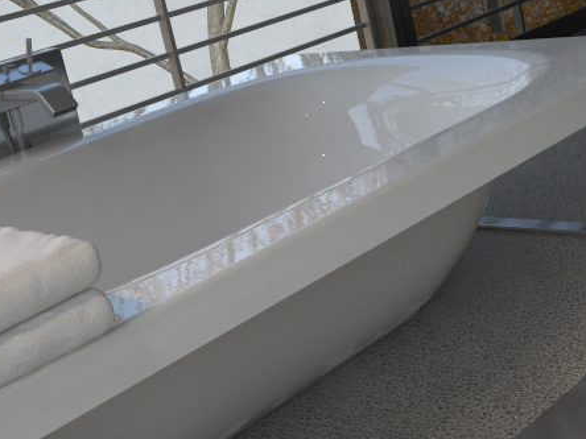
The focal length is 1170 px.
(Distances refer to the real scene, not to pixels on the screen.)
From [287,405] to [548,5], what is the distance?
2.33m

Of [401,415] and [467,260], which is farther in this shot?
[467,260]

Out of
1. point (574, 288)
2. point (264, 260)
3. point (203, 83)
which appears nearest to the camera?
point (264, 260)

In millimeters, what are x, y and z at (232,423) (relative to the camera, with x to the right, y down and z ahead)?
(-106, 370, 2203)

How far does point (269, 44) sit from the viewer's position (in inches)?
238

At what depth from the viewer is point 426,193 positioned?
1966mm

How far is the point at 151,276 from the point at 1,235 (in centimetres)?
22

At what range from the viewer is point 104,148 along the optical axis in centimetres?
290

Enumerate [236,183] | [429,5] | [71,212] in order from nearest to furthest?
[71,212] → [236,183] → [429,5]

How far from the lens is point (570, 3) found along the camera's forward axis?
4.12m

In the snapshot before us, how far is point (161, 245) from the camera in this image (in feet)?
9.51

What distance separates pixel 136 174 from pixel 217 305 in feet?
4.29

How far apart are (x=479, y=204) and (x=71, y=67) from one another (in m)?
3.07

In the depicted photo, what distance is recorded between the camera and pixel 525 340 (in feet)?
7.95

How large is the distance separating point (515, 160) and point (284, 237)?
1.91 ft

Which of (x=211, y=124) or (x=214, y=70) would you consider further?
(x=214, y=70)

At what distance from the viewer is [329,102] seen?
10.3 ft

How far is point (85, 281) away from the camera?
4.89ft

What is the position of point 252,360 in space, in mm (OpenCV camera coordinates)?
(-68, 244, 2096)

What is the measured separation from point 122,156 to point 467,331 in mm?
962

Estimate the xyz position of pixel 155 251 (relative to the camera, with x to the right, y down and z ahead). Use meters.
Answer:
(-0.33, 0.07, 2.88)

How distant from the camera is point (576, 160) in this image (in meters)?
3.57

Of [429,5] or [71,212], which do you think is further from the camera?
[429,5]
